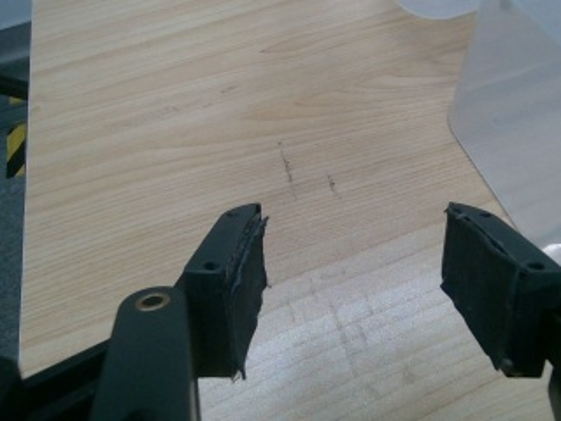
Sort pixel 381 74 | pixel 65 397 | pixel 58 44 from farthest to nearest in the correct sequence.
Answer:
pixel 58 44
pixel 381 74
pixel 65 397

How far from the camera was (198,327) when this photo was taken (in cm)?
7.5

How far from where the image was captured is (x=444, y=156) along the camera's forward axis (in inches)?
8.03

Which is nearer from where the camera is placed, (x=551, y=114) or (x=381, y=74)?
(x=551, y=114)

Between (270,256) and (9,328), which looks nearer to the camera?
(270,256)

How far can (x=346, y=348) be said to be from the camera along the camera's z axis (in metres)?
0.168

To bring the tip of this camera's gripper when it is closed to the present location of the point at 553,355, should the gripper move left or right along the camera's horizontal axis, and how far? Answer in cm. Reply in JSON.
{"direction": "right", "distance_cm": 3.2}

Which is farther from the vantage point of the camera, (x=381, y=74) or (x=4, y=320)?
(x=4, y=320)

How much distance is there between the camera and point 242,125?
9.33 inches

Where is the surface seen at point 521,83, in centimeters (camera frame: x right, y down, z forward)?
(9.8, -5.2, 14.6)

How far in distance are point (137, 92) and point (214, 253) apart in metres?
0.221

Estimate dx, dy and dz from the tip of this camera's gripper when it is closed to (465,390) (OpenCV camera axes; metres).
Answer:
(0.057, 0.068, 0.039)

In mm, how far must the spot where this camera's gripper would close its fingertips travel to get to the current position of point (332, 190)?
96

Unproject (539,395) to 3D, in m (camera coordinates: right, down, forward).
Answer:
(0.106, 0.076, 0.146)

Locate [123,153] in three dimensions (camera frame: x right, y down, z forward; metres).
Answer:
(-0.095, -0.035, 0.241)

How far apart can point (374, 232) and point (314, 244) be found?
31mm

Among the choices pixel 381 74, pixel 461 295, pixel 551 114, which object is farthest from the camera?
pixel 381 74

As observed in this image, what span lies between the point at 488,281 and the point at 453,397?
100 millimetres

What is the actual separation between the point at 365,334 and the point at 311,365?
0.091ft

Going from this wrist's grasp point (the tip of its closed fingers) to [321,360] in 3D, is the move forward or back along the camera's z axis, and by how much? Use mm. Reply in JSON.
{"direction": "forward", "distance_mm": 55}

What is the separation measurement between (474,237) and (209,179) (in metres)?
0.164

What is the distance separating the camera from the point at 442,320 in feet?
0.543

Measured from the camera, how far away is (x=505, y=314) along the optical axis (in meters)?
0.071

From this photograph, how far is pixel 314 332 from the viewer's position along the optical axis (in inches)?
6.82

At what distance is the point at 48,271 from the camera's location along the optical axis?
21.1 cm

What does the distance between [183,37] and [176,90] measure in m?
0.052

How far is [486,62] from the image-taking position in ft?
0.535
